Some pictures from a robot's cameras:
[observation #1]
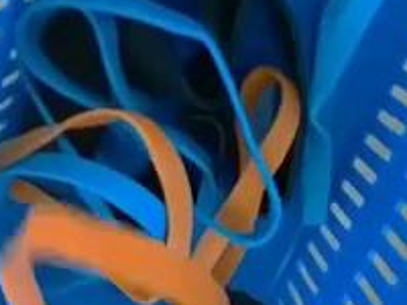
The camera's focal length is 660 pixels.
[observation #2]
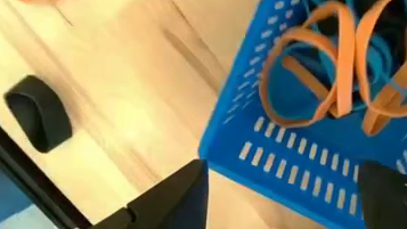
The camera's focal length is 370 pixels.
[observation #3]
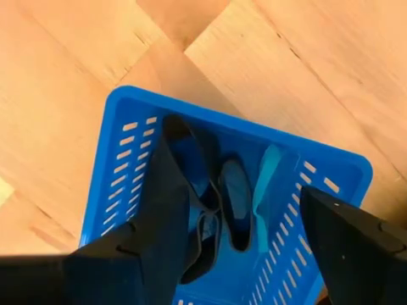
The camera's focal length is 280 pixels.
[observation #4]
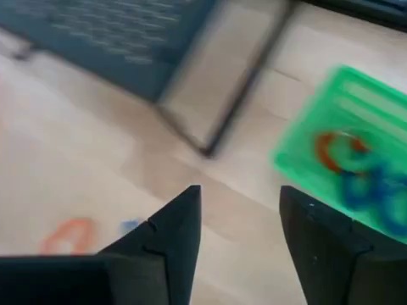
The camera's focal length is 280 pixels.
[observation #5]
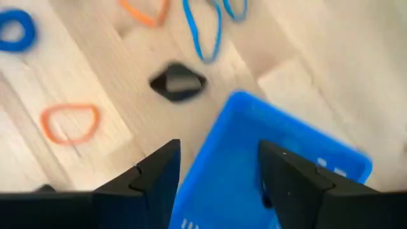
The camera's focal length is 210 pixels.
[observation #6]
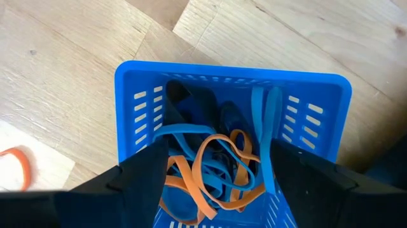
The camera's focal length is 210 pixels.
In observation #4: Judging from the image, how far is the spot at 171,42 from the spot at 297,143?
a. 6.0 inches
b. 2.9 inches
a
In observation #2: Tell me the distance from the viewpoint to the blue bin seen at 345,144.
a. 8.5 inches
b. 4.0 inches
a
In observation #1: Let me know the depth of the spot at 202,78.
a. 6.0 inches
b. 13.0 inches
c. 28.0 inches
a
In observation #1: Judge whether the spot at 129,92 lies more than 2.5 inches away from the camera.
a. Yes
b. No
a
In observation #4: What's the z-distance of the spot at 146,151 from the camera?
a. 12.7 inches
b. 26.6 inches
a
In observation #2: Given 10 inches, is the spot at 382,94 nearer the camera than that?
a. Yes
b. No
a
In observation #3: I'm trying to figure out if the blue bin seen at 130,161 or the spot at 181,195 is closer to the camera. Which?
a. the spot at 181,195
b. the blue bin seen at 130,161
a
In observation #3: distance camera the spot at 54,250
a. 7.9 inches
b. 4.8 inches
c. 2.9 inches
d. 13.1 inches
a
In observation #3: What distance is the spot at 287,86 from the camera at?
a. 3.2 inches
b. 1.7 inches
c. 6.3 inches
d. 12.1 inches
c
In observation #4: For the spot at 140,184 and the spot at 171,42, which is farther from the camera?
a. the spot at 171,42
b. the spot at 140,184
b
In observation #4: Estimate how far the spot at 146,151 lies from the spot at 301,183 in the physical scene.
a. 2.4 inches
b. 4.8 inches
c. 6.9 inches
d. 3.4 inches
c
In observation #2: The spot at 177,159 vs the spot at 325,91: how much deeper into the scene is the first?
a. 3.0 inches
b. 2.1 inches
a
